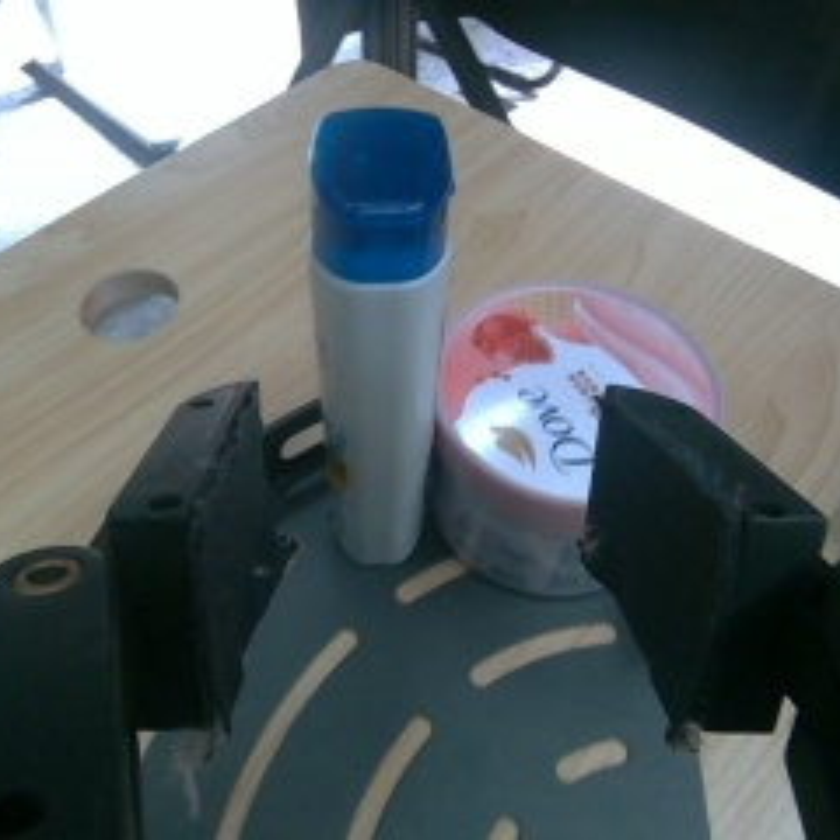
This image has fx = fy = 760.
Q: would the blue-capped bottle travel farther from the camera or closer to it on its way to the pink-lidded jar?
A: farther
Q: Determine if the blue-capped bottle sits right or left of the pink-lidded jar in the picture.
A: left
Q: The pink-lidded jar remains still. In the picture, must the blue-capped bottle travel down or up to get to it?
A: down
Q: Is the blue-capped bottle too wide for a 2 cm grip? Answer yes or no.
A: Yes
